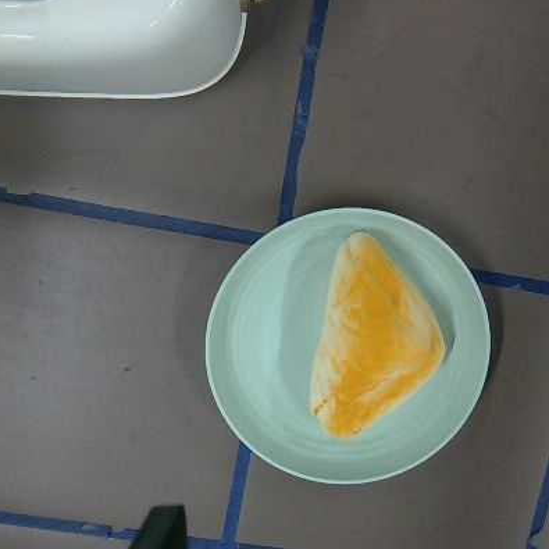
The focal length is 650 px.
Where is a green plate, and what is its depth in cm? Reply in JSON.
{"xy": [264, 324], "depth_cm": 45.5}
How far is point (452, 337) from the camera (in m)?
0.463
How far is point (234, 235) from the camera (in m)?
0.452
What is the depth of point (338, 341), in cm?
42.4
